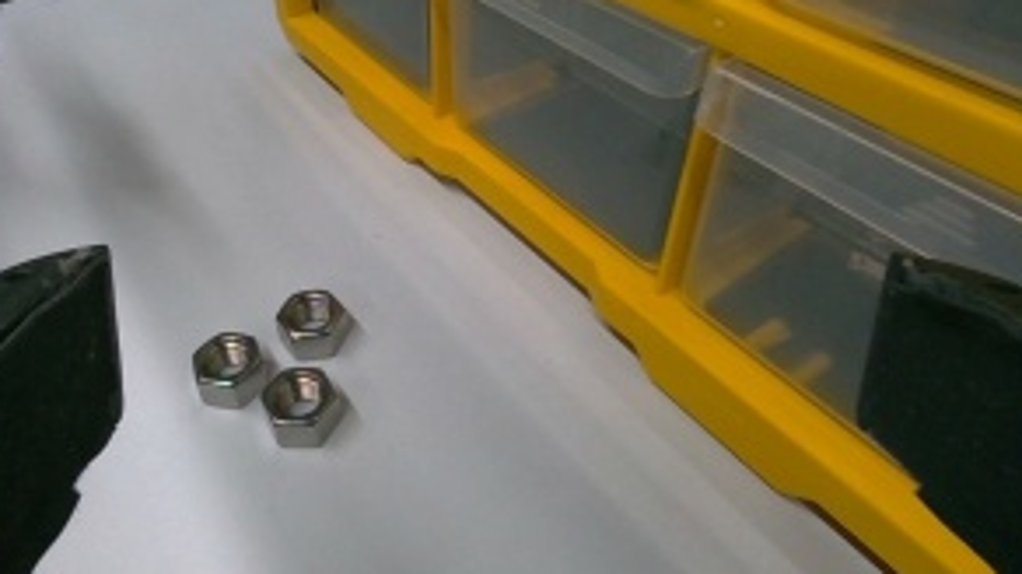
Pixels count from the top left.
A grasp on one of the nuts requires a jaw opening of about 2.4 centimeters.
